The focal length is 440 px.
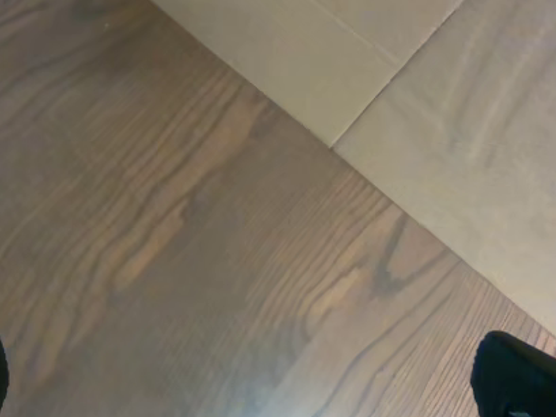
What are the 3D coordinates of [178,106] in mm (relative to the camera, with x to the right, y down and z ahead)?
(-114, -117, 498)

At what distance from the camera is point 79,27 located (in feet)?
1.626

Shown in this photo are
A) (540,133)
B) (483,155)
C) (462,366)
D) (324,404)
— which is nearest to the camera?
(540,133)

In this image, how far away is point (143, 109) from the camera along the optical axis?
48.8 cm

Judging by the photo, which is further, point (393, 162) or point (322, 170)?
point (322, 170)

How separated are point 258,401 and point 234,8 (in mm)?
392

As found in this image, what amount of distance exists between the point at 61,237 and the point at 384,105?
34.0 centimetres

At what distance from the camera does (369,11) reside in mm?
336

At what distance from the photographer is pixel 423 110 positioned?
14.91 inches

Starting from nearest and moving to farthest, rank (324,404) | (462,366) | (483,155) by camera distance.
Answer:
1. (483,155)
2. (324,404)
3. (462,366)

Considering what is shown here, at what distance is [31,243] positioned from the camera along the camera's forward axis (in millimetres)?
426

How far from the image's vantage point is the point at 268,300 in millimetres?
466

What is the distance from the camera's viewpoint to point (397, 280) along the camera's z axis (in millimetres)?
504

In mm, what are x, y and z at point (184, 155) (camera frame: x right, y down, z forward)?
(-105, -59, 485)

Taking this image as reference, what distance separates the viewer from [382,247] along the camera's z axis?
509 millimetres

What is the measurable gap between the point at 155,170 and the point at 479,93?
31.7cm

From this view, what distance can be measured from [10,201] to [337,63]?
35.3 cm

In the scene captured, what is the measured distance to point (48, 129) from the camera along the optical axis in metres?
0.459

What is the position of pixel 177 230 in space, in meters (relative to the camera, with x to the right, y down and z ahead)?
(-0.108, 0.023, 0.463)

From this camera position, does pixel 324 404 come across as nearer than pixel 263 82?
Yes

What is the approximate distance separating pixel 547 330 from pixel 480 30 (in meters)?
0.385

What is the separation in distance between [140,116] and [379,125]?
0.847ft

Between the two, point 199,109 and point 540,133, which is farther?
point 199,109
